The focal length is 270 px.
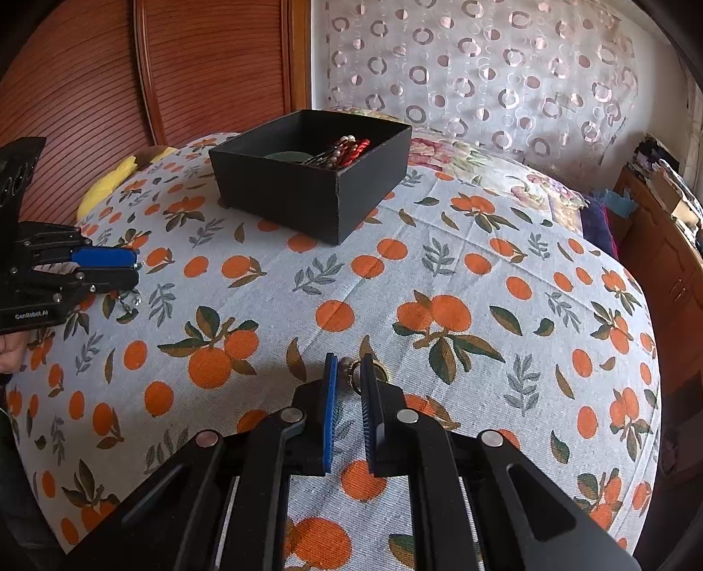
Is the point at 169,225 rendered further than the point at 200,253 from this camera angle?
Yes

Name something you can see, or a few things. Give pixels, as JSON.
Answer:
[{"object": "wooden headboard", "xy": [150, 75]}, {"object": "small gold ring", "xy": [355, 373]}]

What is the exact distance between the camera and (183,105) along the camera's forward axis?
0.665m

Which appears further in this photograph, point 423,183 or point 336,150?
point 423,183

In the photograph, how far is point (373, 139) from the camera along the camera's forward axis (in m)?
0.233

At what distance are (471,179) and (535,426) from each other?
92.1cm

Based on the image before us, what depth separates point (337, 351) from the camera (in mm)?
137

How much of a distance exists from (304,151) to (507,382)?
28.3 centimetres

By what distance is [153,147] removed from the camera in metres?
0.463

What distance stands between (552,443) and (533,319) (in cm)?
8.1

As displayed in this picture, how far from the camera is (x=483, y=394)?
0.395 feet

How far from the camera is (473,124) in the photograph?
61.21 inches

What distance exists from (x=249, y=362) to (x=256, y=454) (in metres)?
0.077

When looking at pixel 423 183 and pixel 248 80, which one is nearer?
pixel 423 183

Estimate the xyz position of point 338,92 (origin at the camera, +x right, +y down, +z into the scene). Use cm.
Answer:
(-9.8, -156.8, 182.1)

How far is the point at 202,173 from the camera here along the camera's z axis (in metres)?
0.276

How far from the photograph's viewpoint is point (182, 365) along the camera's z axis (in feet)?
0.414

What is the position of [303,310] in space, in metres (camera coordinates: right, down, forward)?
(-0.027, 0.014, 0.153)
